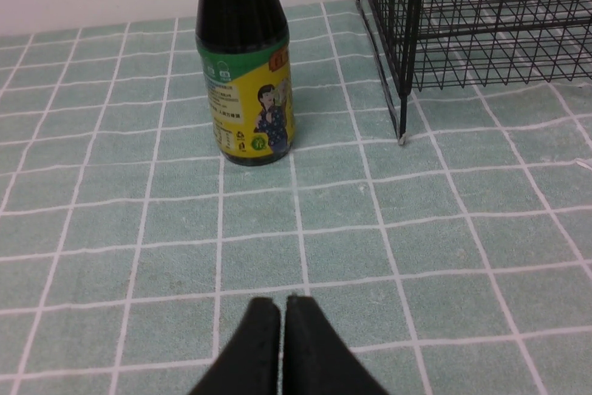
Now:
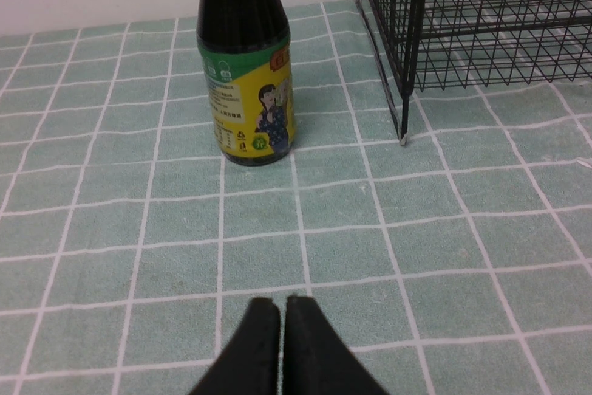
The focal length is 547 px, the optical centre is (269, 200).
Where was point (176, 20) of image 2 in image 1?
[176, 20]
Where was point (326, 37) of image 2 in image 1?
[326, 37]
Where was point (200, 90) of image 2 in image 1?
[199, 90]
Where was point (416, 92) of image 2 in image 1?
[415, 92]
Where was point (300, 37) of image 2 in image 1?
[300, 37]
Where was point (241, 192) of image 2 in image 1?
[240, 192]
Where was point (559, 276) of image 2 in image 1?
[557, 277]
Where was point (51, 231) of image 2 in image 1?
[50, 230]
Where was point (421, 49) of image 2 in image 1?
[419, 49]
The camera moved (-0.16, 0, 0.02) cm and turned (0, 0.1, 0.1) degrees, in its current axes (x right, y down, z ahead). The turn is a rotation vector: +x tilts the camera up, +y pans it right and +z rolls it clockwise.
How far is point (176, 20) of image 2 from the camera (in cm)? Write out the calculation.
In image 1: (176, 20)
Lens distortion: small
Without the rotation = (176, 20) rotated by (0, -0.1, -0.1) degrees = (175, 20)
Disparity in x = 175 − 176 = -1 px, too small to triangulate
Depth ≈ 55.2 cm
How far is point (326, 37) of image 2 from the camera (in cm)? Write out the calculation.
In image 1: (326, 37)
Lens distortion: small
Without the rotation = (326, 37) rotated by (0, -0.1, -0.1) degrees = (325, 37)
Disparity in x = 325 − 326 = -1 px, too small to triangulate
Depth ≈ 50.2 cm
